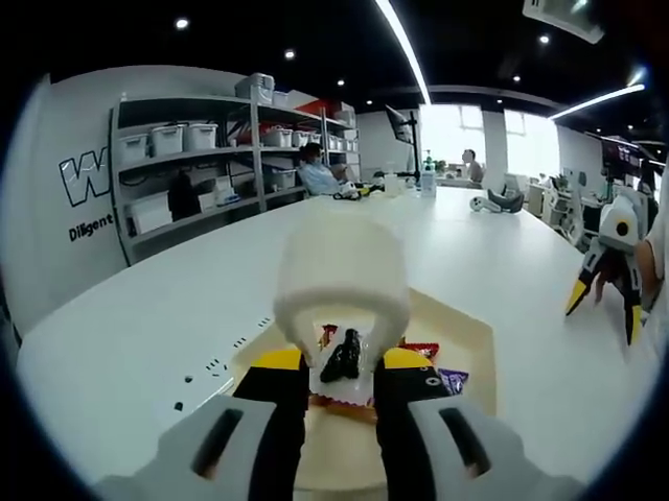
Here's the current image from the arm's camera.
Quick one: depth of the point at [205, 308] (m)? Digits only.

0.273

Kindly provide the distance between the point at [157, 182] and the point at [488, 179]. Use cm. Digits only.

629.5

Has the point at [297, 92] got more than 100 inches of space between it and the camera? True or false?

true

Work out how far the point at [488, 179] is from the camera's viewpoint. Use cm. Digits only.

436.3

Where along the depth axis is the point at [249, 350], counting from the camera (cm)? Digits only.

16.2

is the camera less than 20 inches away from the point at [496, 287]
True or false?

true

